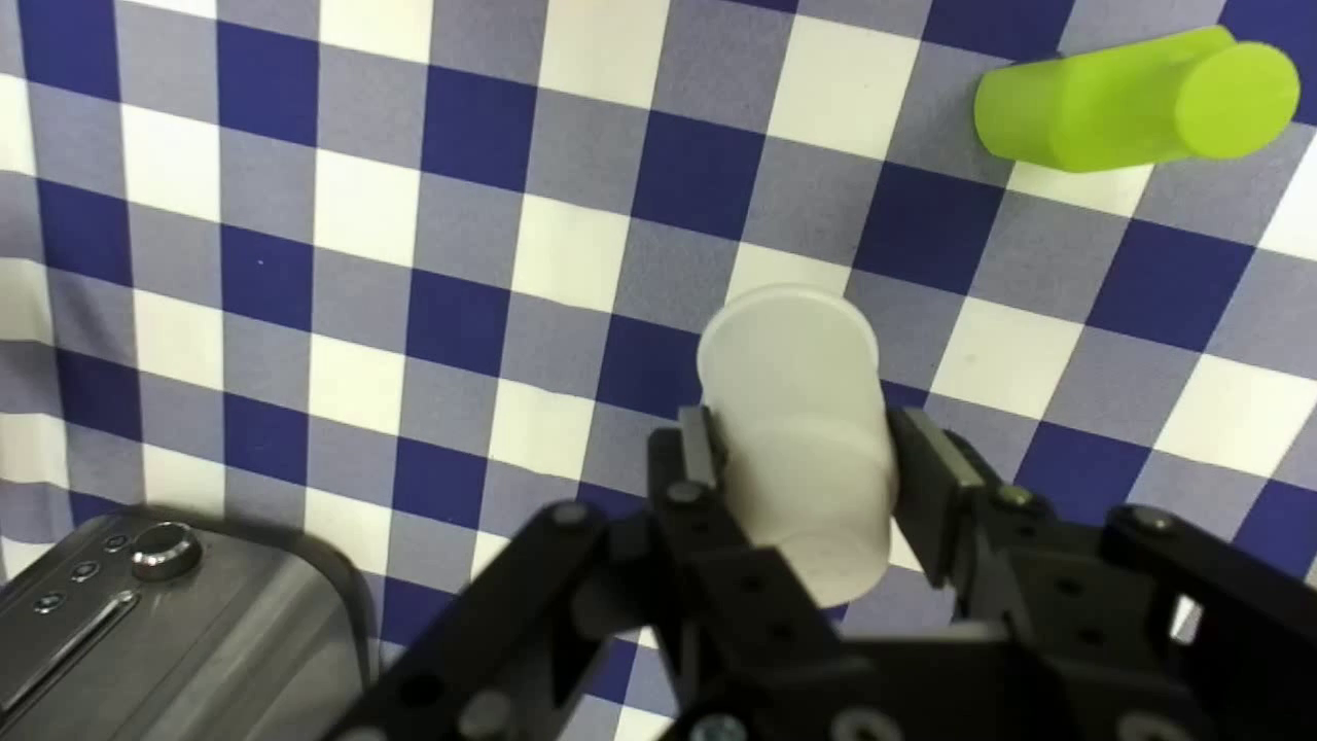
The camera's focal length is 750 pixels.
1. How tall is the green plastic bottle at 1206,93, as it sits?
It stands 11.9 centimeters high.
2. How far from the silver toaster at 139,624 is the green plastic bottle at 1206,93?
About 39.4 centimeters apart.
